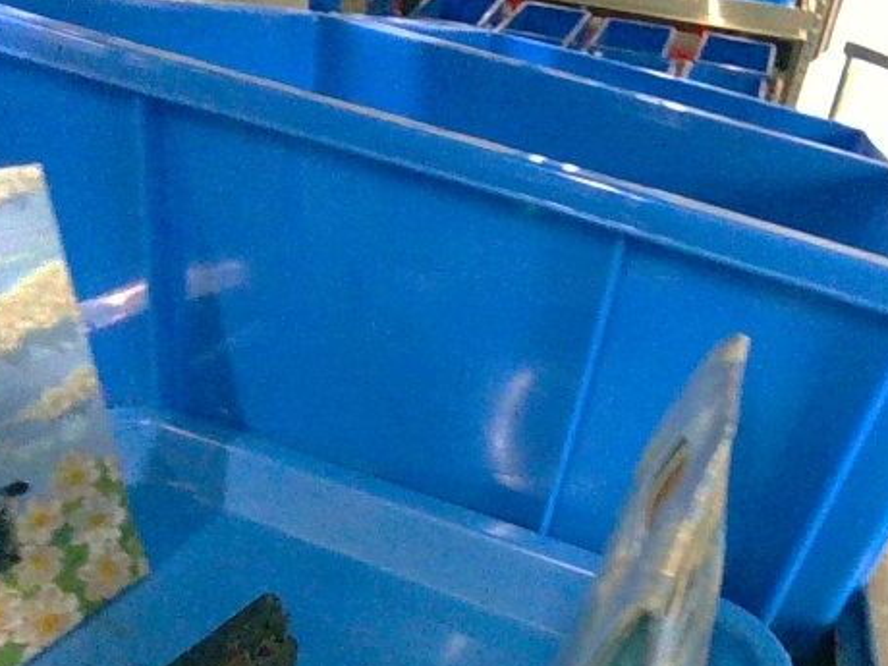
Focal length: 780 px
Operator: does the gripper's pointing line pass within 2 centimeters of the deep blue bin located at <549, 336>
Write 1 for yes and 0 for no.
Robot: 0
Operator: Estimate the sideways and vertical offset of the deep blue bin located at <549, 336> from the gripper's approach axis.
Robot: Left 1.0 centimeters; down 3.5 centimeters
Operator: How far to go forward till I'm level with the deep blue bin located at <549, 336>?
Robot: Around 18.5 centimeters
